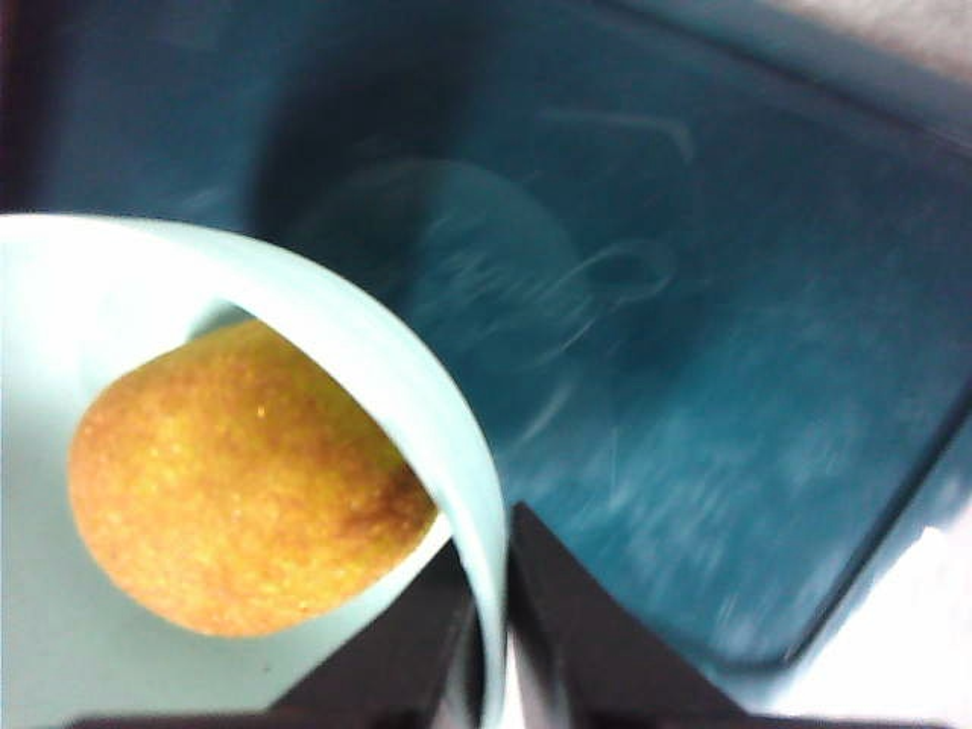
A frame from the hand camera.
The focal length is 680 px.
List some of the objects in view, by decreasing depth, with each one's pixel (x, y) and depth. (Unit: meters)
dark blue tray: [702, 309], 0.171 m
orange yellow fruit: [225, 483], 0.112 m

